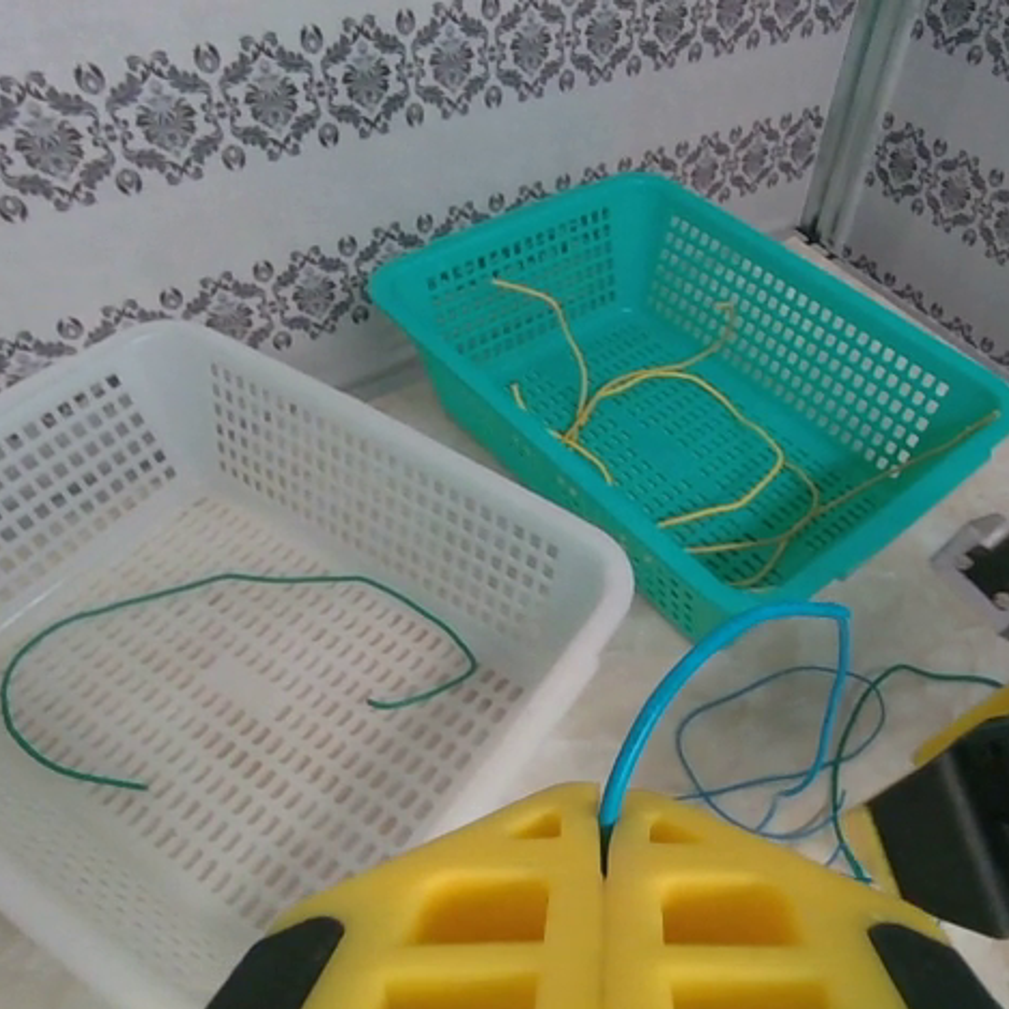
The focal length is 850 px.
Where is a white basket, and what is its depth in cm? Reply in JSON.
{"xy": [571, 549], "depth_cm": 41.7}
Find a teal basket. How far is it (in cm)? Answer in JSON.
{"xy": [958, 388], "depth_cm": 52.5}
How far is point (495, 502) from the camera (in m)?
0.430
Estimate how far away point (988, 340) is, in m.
0.772
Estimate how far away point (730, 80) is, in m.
0.684
